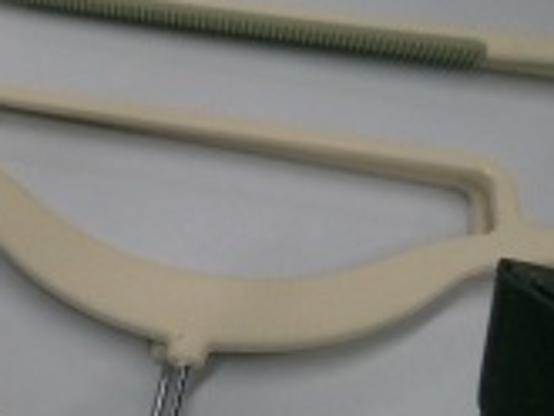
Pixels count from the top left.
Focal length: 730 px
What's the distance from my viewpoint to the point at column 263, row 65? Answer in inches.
9.2 in.
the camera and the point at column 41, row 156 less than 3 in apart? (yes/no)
No.
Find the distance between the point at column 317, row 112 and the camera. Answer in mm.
224 mm.
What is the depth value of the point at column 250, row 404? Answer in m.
0.161 m.
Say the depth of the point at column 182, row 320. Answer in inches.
6.6 in.
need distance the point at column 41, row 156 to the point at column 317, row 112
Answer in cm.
8.2 cm.
